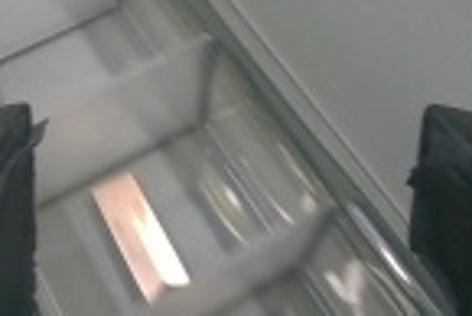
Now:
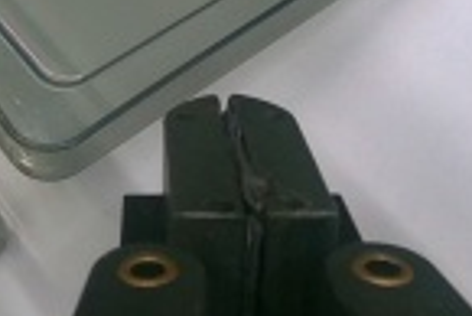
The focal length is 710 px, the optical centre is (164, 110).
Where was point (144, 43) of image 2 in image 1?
out of view
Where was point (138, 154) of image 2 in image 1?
out of view
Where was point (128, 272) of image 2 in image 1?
on the gripper
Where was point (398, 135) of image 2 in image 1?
out of view
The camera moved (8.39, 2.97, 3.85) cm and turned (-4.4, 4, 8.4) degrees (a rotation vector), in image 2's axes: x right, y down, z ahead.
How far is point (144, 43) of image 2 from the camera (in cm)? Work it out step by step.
In image 1: out of view, so can't triangulate
Depth by eye ≈ 14.9 cm
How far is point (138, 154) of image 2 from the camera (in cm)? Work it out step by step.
In image 1: out of view, so can't triangulate
Depth by eye ≈ 14.0 cm
